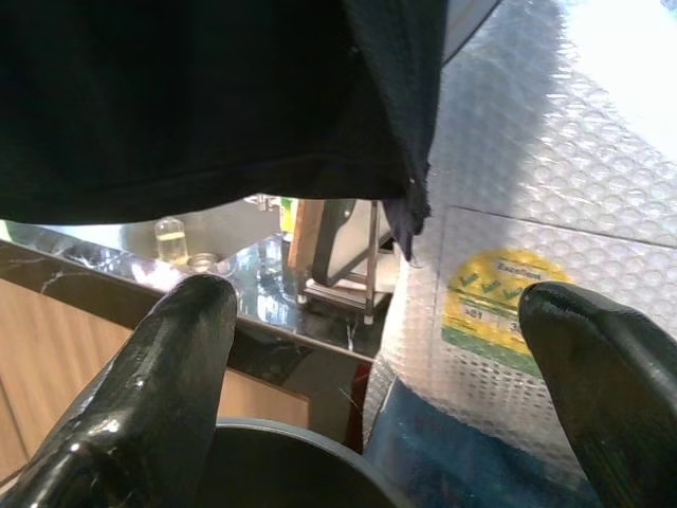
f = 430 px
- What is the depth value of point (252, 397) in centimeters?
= 61.8
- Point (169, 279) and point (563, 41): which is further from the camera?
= point (169, 279)
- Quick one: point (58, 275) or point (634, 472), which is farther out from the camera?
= point (58, 275)
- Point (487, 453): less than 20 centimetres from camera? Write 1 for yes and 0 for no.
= 0
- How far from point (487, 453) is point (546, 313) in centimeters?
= 28.3
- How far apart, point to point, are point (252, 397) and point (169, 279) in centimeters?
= 23.9
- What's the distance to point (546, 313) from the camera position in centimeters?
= 9.0
